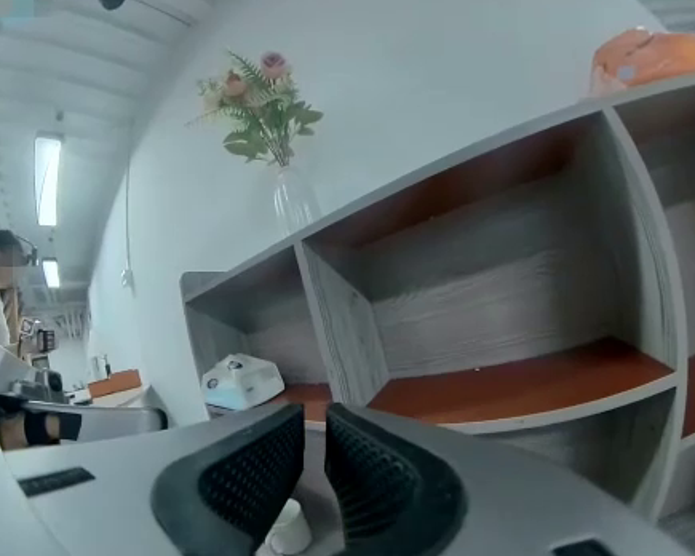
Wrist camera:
Prompt: What's the distance from my viewpoint to pixel column 208, row 219?
Response: Estimated at 24.0 inches.

Prompt: Let me know the depth of pixel column 277, row 114.
Response: 11.9 inches from the camera.

Prompt: Which of pixel column 494, row 369 and pixel column 280, row 184 is at the greater distance from the camera?
Response: That would be pixel column 280, row 184.

Prompt: Let me know the depth of pixel column 184, row 88.
Response: Depth: 30.8 inches.

Prompt: Please estimate how far pixel column 280, row 184 lies from pixel column 277, row 114.
Response: ~4.1 inches

